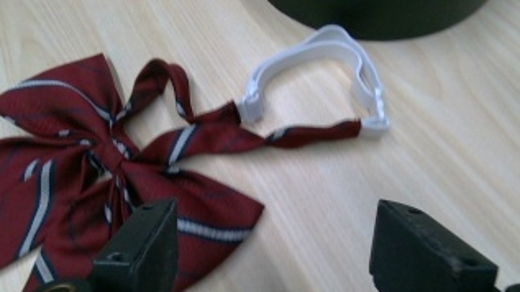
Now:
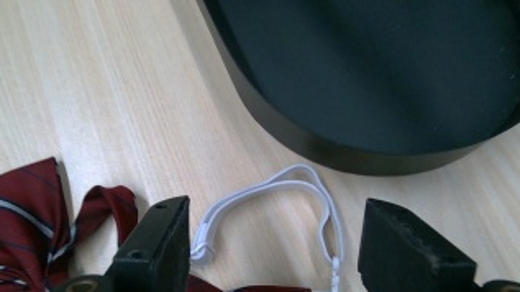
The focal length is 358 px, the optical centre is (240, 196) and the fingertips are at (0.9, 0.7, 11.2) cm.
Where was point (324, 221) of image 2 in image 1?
[358, 68]
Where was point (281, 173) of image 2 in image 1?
[313, 37]
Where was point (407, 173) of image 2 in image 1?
[419, 34]
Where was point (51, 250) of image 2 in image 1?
[111, 117]
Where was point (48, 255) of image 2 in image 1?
[109, 120]
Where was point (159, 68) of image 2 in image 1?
out of view
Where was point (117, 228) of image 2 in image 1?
[172, 97]
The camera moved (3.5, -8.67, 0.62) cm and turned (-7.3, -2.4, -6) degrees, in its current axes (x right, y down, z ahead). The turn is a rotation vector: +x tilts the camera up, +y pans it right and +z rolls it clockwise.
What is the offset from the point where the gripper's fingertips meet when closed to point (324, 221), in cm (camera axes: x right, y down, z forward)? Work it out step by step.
In image 1: (358, 68)
Lens distortion: small
Without the rotation = (358, 68) rotated by (7.3, 2.4, 6) degrees = (398, 26)
Shift in y = 26 - 221 = -195 px
Pixels from centre = 26 - 196 = -170 px
Depth = (focal length × move down - pixels from centre × move ahead) / shift = (358 × (-8.67) - (-170) × 0.62) / (-195) = (-3103.86 - (-105.4)) / (-195) = -2998.46 / (-195) = 15.4 cm
Right of the camera = (x - centre x) × depth / focal length = (324 - 240) × 15.4 / 358 = 3.6 cm
Down from the camera = (y - centre y) × depth / focal length = (221 - 196) × 15.4 / 358 = 1.1 cm
Offset = (right, down, depth) - fingertips = (3.6, 1.1, 15.4) - (0.9, 0.7, 11.2) = (2.7, 0.4, 4.2) cm
Between the fingers? no
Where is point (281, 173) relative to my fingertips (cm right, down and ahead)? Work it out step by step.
In image 1: (313, 37)
Lens distortion: small
Without the rotation = (313, 37) rotated by (7.3, 2.4, 6) degrees = (354, -13)
Shift in y = -13 - 173 = -186 px
Pixels from centre = -13 - 196 = -209 px
Depth = (focal length × move down - pixels from centre × move ahead) / shift = (358 × (-8.67) - (-209) × 0.62) / (-186) = (-3103.86 - (-129.58)) / (-186) = -2974.28 / (-186) = 16.0 cm
Right of the camera = (x - centre x) × depth / focal length = (281 - 240) × 16.0 / 358 = 1.8 cm
Down from the camera = (y - centre y) × depth / focal length = (173 - 196) × 16.0 / 358 = -1.0 cm
Offset = (right, down, depth) - fingertips = (1.8, -1.0, 16.0) - (0.9, 0.7, 11.2) = (0.9, -1.7, 4.8) cm
Between the fingers? no
